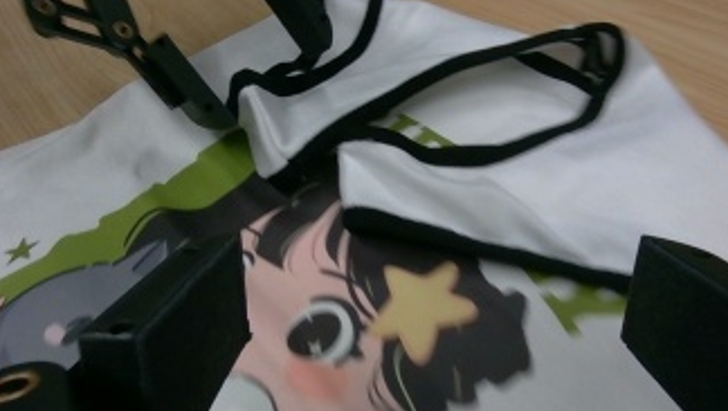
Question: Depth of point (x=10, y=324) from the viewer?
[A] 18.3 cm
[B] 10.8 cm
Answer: [A]

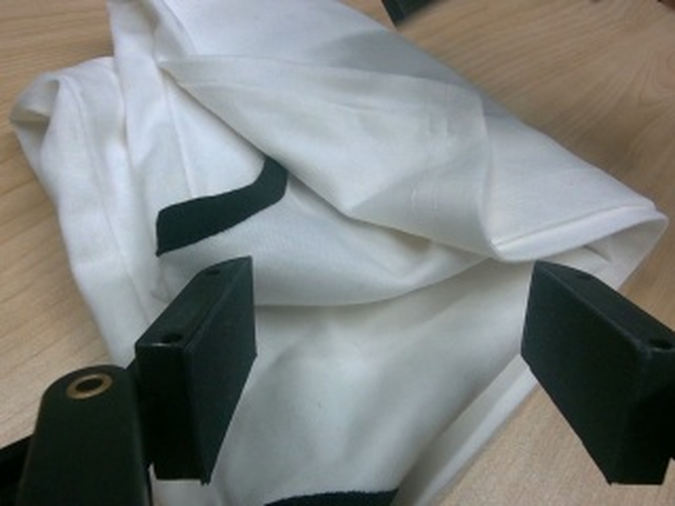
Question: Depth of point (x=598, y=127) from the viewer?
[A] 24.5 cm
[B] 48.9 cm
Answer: [A]

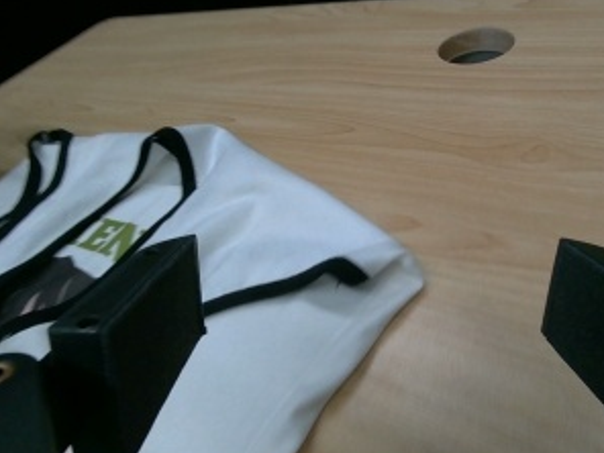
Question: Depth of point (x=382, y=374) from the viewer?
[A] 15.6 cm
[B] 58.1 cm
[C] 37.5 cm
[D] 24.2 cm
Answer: [A]

